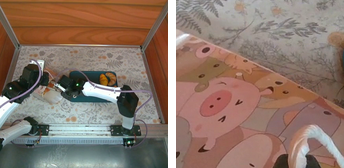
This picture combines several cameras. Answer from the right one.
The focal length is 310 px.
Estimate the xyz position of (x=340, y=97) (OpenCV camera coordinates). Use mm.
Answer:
(109, 18, 410)

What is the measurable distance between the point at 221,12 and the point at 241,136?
30.1cm

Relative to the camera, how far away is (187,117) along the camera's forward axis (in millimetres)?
249

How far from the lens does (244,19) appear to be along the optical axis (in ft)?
1.537

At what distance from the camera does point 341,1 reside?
47.4 centimetres

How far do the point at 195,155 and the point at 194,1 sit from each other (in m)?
0.326

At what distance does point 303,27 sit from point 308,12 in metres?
0.028

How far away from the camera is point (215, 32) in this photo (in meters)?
0.461

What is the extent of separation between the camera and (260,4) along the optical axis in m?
0.479

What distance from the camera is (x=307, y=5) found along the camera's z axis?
47.4 cm

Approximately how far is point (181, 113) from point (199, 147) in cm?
4.2

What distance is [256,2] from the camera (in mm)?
481

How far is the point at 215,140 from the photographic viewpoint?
0.224 meters

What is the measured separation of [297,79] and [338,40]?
3.49 inches

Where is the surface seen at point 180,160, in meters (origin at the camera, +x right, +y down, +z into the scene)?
(-0.055, 0.053, 0.224)

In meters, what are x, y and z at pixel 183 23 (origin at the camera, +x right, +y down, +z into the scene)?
(-0.114, -0.090, 0.469)

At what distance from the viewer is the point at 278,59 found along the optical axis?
438 mm
